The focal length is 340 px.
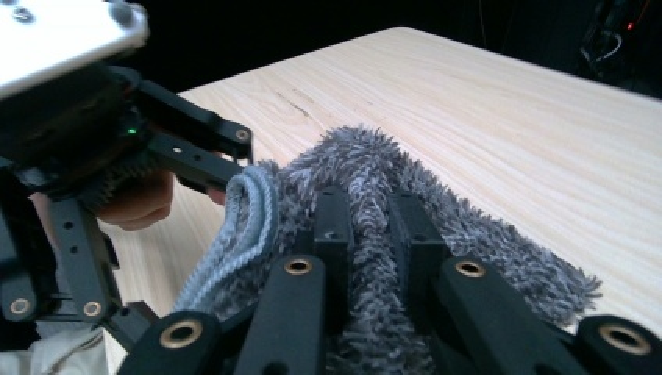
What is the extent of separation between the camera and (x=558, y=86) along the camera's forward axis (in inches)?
17.63

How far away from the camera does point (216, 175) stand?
5.90 inches

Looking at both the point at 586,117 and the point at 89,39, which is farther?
the point at 586,117

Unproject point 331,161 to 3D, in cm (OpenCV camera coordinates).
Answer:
(0.0, -0.9, 11.8)

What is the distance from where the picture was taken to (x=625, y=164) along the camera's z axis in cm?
32.0

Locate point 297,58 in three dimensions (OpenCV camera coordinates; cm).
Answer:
(-5.9, -23.0, 60.5)

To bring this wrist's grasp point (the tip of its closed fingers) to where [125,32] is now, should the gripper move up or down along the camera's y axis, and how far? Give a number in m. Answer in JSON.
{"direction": "up", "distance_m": 0.062}

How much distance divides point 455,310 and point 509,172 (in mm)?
305

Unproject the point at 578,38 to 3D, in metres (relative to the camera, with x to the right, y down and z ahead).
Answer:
(1.024, -0.616, 1.392)

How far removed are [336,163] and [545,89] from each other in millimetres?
446

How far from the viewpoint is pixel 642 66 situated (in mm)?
1510

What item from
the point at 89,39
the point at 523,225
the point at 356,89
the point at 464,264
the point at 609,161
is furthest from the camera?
the point at 356,89

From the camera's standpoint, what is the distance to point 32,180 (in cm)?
13.0

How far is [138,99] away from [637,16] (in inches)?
80.21

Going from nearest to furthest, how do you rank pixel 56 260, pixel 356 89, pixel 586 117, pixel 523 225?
pixel 56 260 < pixel 523 225 < pixel 586 117 < pixel 356 89

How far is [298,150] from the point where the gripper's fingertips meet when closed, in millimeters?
278

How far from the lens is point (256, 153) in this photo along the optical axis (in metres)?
0.386

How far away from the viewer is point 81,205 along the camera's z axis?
13.8cm

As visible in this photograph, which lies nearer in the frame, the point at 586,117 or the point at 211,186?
the point at 211,186

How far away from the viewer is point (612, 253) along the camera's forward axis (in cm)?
24.7

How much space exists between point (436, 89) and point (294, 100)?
0.650 feet

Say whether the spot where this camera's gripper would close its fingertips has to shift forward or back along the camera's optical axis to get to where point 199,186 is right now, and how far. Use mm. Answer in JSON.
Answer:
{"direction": "forward", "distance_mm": 55}

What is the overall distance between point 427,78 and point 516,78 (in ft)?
0.398

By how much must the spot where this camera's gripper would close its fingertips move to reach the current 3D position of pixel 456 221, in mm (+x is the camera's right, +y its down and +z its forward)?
(29, 3, -11)

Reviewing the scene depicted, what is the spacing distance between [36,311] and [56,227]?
1.22 inches

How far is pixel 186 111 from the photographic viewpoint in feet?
0.532

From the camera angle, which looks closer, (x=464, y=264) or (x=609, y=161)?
(x=464, y=264)
